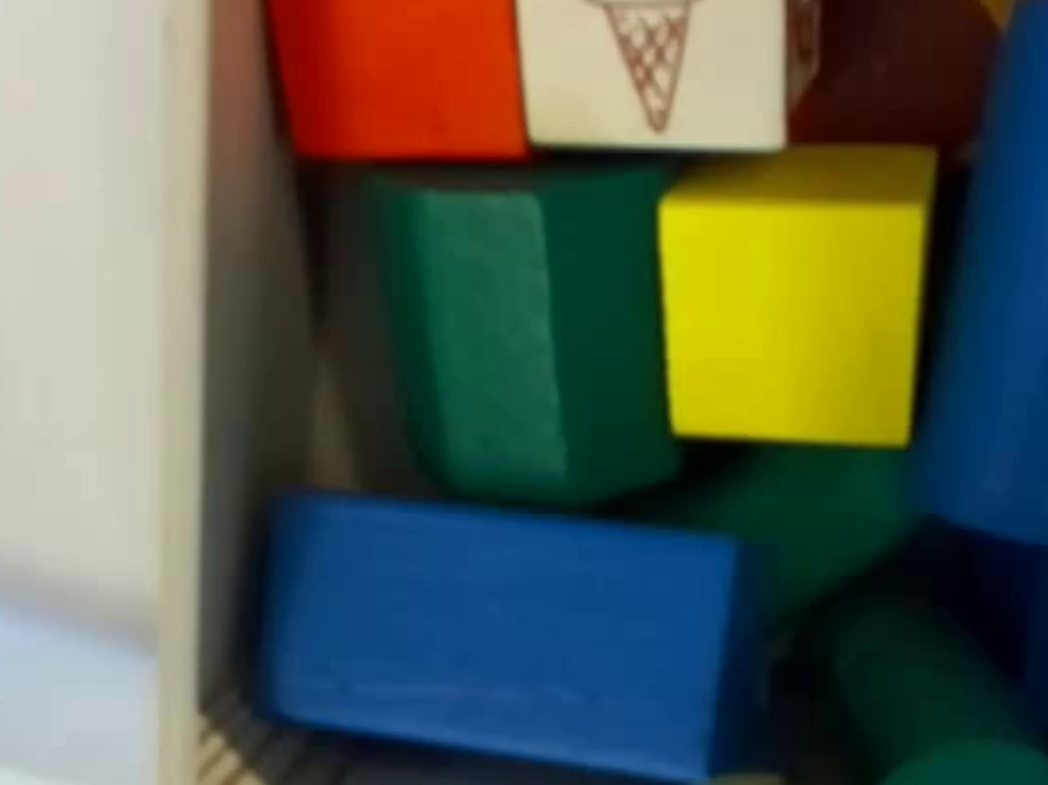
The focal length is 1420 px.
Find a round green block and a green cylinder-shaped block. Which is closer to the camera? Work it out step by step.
Round green block: at (810, 501), depth ≈ 17.9 cm
Green cylinder-shaped block: at (518, 249), depth ≈ 15.7 cm
Compare the depths: 15.7 < 17.9
Closer: green cylinder-shaped block
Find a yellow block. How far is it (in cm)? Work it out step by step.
Location: (793, 229)
Edge pixels: (784, 440), (799, 147)
Size in the image = √((799 − 784)² + (440 − 147)²) = 293 px
Real size ≈ 3.3 cm
Depth = focal length × real size ÷ size in the image = 1420 × 3.3 ÷ 293 = 16.0 cm
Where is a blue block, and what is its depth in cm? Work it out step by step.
Location: (493, 632)
Edge pixels: (265, 608), (759, 665)
Size in the image = √((759 − 265)² + (665 − 608)²) = 497 px
Real size ≈ 5.7 cm
Depth = focal length × real size ÷ size in the image = 1420 × 5.7 ÷ 497 = 16.3 cm
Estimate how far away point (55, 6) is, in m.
0.196
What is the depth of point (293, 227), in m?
0.171
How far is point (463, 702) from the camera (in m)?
0.160
